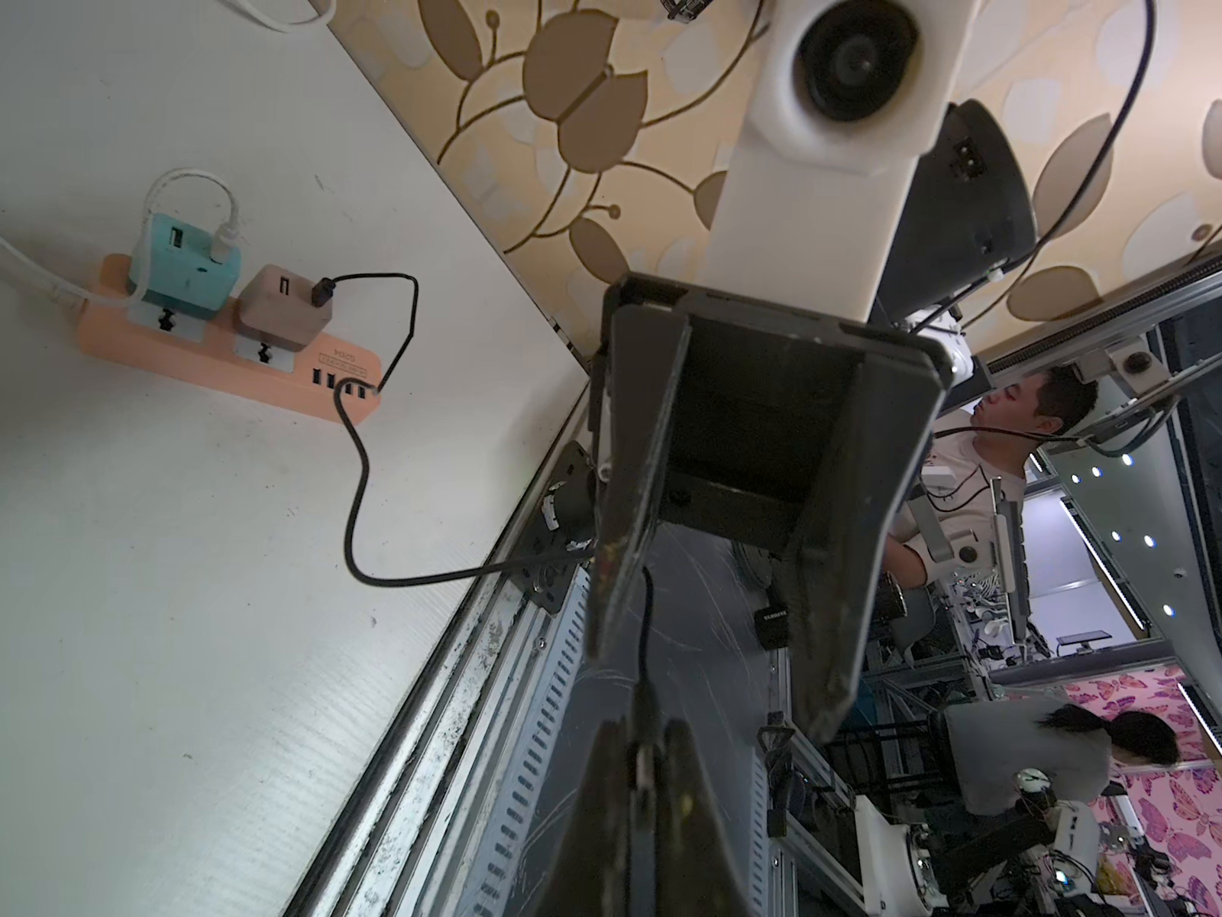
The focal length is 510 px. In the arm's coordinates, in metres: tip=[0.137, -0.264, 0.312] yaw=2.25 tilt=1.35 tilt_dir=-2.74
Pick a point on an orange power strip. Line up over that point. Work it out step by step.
Orange power strip: pixel (231, 358)
Going straight down, the gripper lands at: (130, 874)
Offset right in the picture ≈ -0.091 m (as if seen from straight overhead; perspective puts the point's pixel right of the landing spot)
Offset up in the picture ≈ 0.230 m
Picture right, in the arm's axes = (cos(yaw), sin(yaw)) = (cos(2.25), sin(2.25)) = (-0.628, 0.778)
Picture up, in the arm's axes = (-sin(yaw), cos(yaw)) = (-0.778, -0.628)
Move = offset right × picture right + offset up × picture up = -0.091 × (-0.628, 0.778) + 0.230 × (-0.778, -0.628) = (-0.122, -0.215) m
New position = tip + move = (0.137, -0.264) + (-0.122, -0.215) = (0.015, -0.479) m
Distance to move = √((-0.122)² + (-0.215)²) = 0.247 m
Already lined up (within 0.02 m)? 0.247 ≥ 0.02, so no
